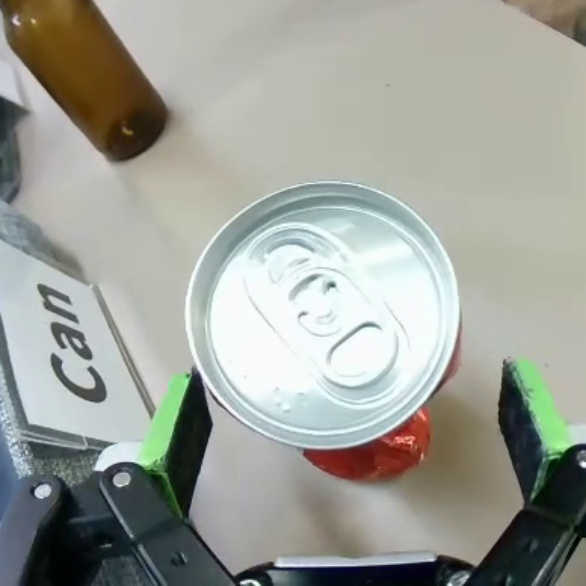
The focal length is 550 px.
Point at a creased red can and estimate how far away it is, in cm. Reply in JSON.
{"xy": [325, 310], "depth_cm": 10.2}
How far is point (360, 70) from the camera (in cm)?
31.4
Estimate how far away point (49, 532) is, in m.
0.075
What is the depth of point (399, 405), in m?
0.095
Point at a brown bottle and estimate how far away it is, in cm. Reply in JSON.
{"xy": [56, 27], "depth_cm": 25.2}
